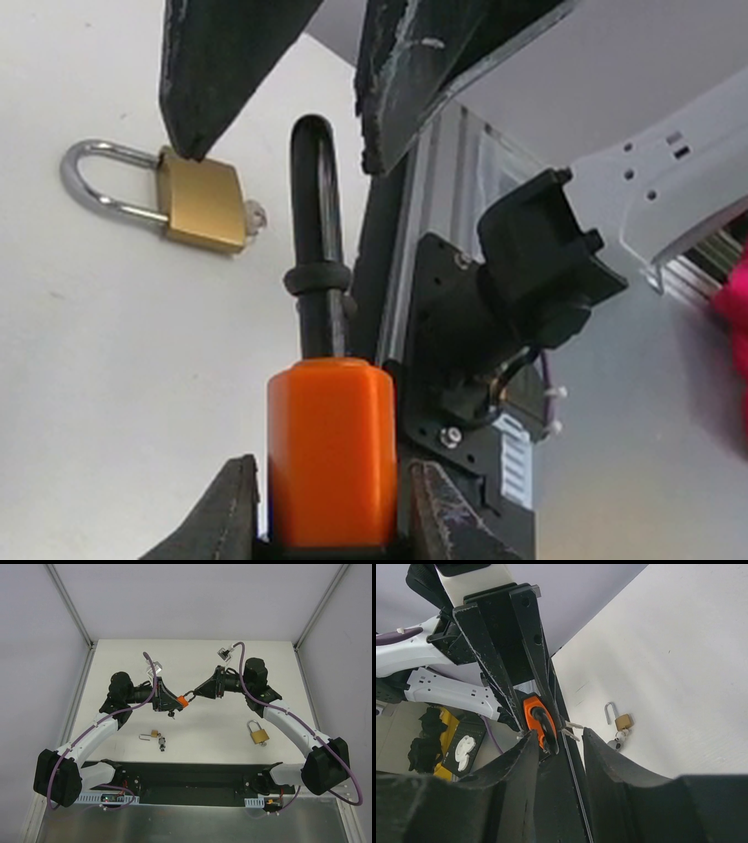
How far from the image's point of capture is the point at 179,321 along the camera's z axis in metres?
0.488

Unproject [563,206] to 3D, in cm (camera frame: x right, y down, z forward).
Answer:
(11.2, -4.2, 52.3)

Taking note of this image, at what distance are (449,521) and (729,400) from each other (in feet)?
2.678

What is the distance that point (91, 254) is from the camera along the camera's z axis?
0.476m

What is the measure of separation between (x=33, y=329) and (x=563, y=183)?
0.309 metres

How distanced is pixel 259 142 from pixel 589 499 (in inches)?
13.83

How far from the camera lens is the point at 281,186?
613 millimetres

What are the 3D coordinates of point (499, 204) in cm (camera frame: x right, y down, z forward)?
(7.8, -4.6, 55.1)

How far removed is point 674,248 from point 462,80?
0.379 m

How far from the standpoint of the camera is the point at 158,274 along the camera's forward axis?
497 millimetres

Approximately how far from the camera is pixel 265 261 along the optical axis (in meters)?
0.559

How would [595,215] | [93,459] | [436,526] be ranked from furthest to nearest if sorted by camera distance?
[595,215] > [93,459] > [436,526]

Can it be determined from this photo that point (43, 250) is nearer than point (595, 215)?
Yes

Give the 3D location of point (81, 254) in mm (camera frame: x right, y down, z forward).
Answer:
(-160, -13, 471)

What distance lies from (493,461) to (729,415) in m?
0.365

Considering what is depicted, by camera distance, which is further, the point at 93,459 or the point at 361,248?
the point at 361,248

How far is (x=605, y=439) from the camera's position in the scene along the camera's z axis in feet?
2.232

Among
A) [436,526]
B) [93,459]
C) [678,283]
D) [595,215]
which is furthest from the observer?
[678,283]

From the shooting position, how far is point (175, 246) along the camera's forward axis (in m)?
0.519

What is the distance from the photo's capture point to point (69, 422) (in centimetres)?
41.0

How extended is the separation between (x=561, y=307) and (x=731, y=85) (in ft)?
0.491

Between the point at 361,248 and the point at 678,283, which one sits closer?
the point at 361,248

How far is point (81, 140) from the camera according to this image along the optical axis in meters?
0.520
